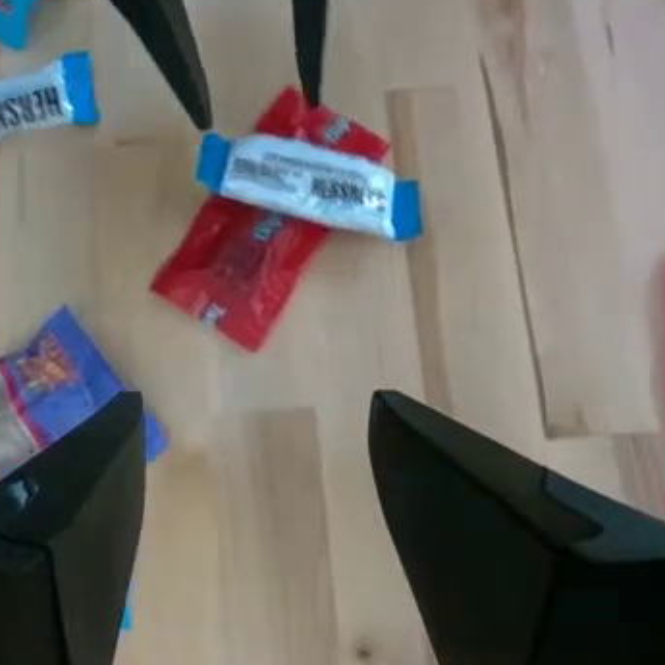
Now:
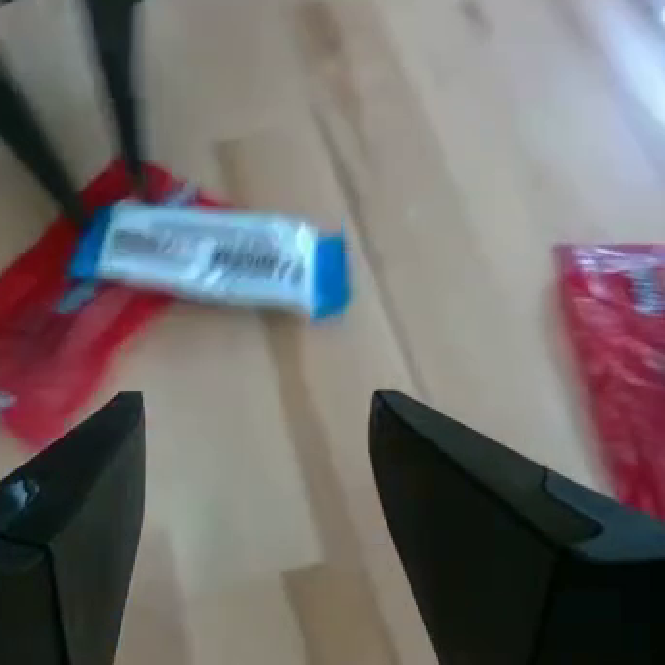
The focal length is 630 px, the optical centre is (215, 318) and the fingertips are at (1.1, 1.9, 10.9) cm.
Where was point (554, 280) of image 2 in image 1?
out of view
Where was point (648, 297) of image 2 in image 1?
out of view
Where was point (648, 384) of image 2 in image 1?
out of view
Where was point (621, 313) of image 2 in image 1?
out of view
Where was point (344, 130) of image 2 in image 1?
[505, 88]
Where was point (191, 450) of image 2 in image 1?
[344, 354]
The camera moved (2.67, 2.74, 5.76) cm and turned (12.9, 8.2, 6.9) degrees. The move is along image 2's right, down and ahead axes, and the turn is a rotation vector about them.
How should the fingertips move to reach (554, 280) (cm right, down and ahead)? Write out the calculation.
Match in image 1: out of view, so can't triangulate
Depth by eye ≈ 21.9 cm
Right of the camera = (x − centre x) × depth ÷ focal length = (554 − 215) × 21.9 ÷ 630 = 11.8 cm
Down from the camera = (y − centre y) × depth ÷ focal length = (280 − 318) × 21.9 ÷ 630 = -1.3 cm
From the fingertips = (right, down, depth) − fingertips = (11.8, -1.3, 21.9) − (1.1, 1.9, 10.9) = (10.7, -3.2, 11.0) cm
Would closing now pinch that exact spot? no
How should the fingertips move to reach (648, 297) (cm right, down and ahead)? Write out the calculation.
Match in image 1: out of view, so can't triangulate
Depth by eye ≈ 20.9 cm
Right of the camera = (x − centre x) × depth ÷ focal length = (648 − 215) × 20.9 ÷ 630 = 14.4 cm
Down from the camera = (y − centre y) × depth ÷ focal length = (297 − 318) × 20.9 ÷ 630 = -0.7 cm
From the fingertips = (right, down, depth) − fingertips = (14.4, -0.7, 20.9) − (1.1, 1.9, 10.9) = (13.3, -2.6, 10.0) cm
Would closing now pinch that exact spot? no
